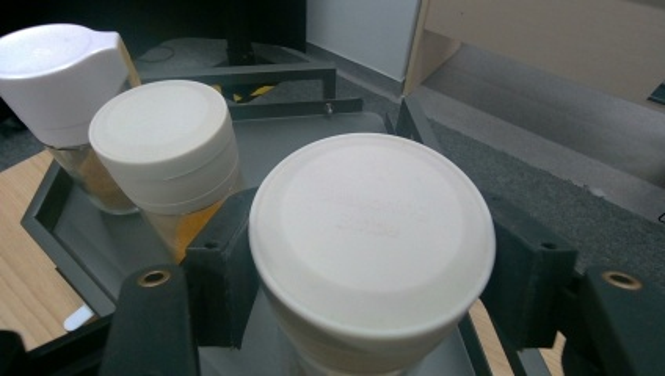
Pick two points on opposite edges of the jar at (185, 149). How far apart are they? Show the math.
Actual size ≈ 5.6 cm
Edge pixels: (127, 193), (230, 117)
Apparent size = sqrt((230 - 127)^2 + (193 - 117)^2) = 128 px
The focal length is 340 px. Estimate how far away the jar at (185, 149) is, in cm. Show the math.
Distance = focal length * actual size / apparent size = 340 * 5.6 / 128 = 14.9 cm
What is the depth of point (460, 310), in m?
0.07
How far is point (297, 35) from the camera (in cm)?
192.3
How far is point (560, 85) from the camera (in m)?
1.87
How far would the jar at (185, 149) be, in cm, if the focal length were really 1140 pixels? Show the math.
Distance = focal length * actual size / apparent size = 1140 * 5.6 / 128 = 49.9 cm
